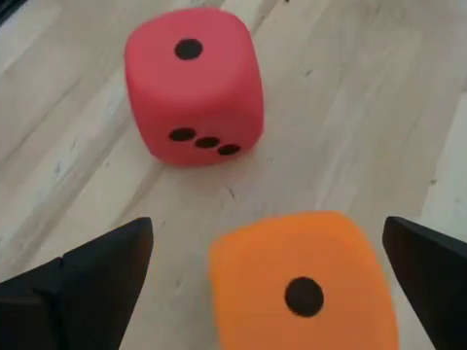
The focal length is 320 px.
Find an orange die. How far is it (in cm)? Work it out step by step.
Location: (299, 282)
Edges: (211, 280), (383, 280)
Apparent size = 383 − 211 = 172 px
Real size ≈ 7.7 cm
Depth = focal length × real size / apparent size = 320 × 7.7 / 172 = 14.3 cm
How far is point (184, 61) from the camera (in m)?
0.187
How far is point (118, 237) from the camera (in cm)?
8.7
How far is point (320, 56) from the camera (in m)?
0.291
